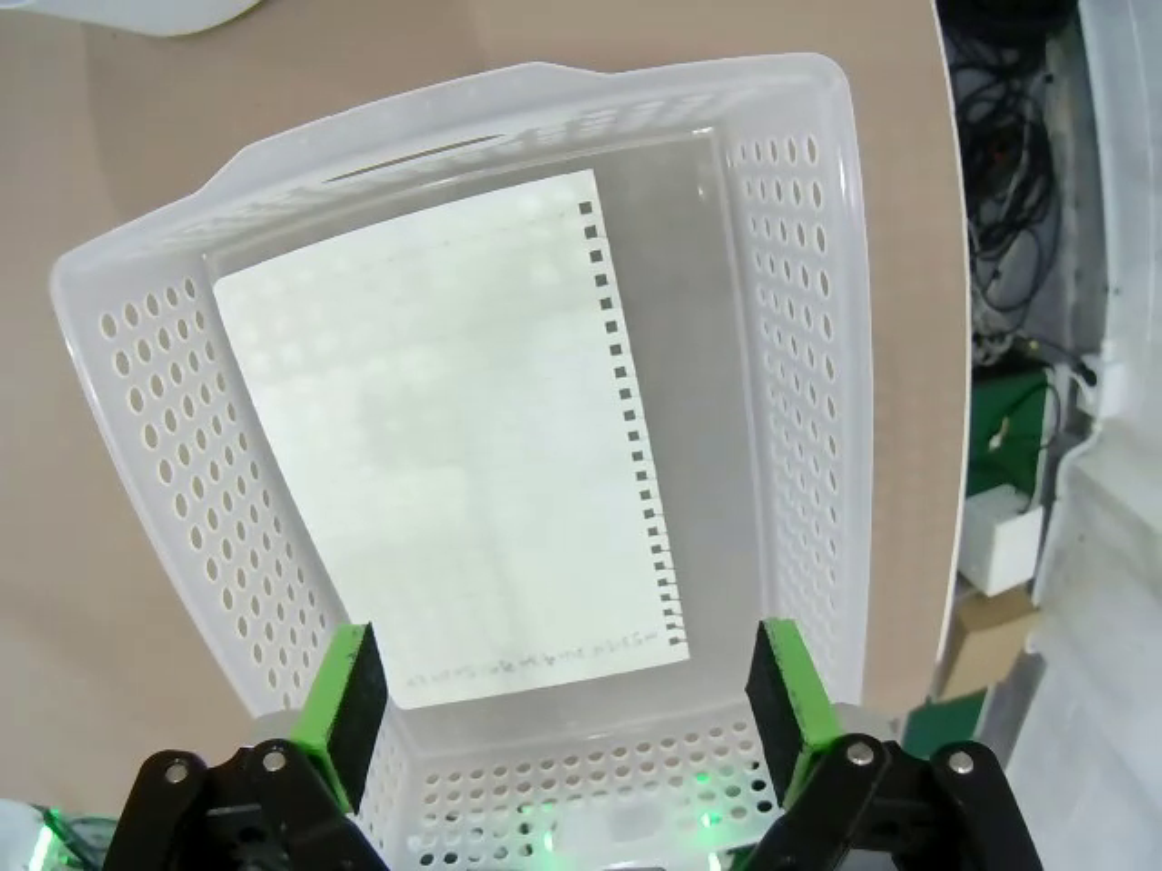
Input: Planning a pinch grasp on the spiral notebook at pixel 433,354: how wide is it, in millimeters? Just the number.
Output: 139
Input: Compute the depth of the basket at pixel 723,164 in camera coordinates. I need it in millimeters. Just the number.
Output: 204
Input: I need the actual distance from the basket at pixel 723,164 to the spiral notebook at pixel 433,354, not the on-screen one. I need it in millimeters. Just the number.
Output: 120
